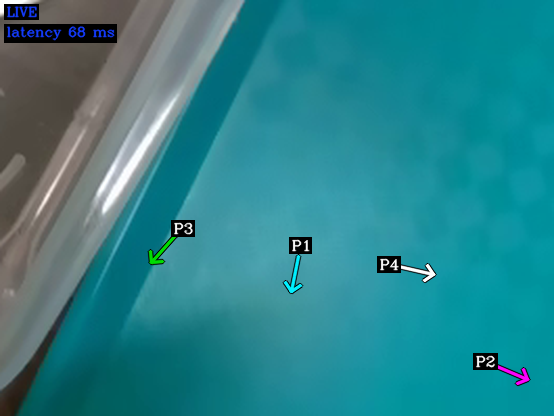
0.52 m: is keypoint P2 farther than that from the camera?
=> no
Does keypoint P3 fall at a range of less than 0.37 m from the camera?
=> yes
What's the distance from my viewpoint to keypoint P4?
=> around 0.218 m
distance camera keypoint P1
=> around 0.204 m
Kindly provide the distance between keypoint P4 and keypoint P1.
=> around 0.048 m
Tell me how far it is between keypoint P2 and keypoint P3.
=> around 0.130 m
